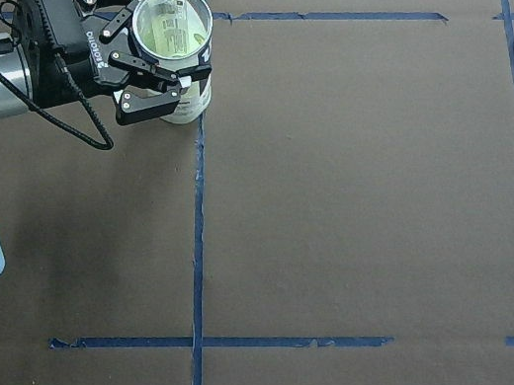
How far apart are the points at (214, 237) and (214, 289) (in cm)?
5.8
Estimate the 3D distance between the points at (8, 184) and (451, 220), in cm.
52.2
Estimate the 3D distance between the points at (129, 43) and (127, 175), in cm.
21.8
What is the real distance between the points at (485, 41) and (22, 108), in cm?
59.4
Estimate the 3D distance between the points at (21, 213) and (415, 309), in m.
0.46
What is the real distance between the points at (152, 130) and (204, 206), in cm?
11.5
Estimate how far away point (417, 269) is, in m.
0.79
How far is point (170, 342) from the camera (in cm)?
75.8
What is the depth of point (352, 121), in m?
0.85
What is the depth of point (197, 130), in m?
0.85
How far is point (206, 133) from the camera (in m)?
0.84
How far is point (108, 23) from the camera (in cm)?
65.9
